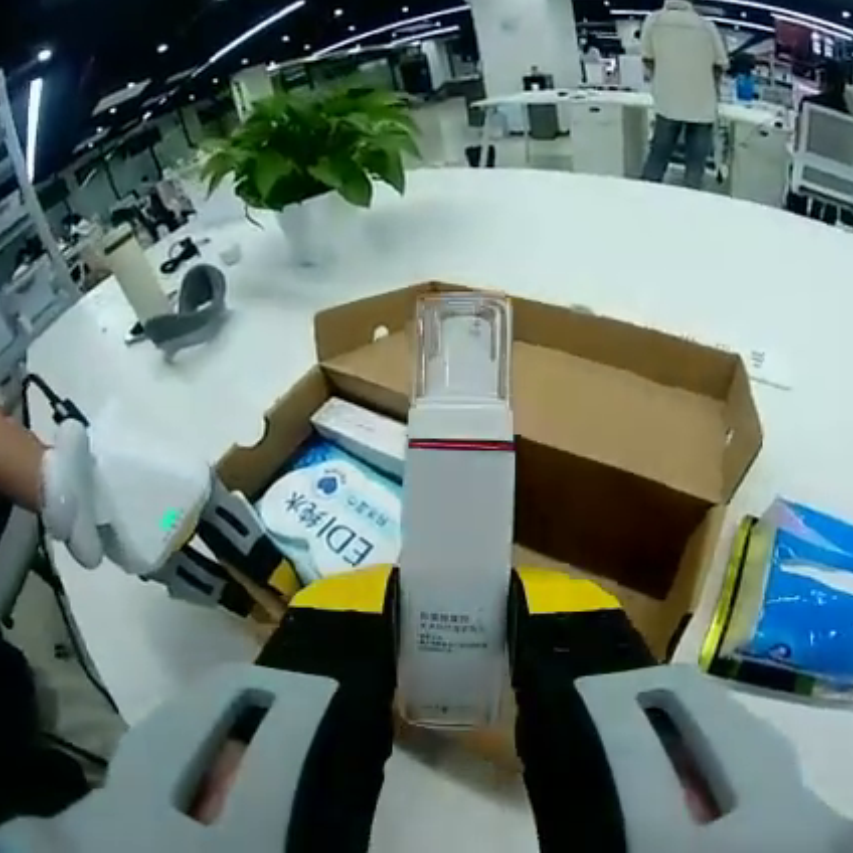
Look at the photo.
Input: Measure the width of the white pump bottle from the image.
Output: 0.027 meters.
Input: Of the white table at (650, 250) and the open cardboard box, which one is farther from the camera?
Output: The white table.
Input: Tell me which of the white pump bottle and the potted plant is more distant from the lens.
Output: The potted plant.
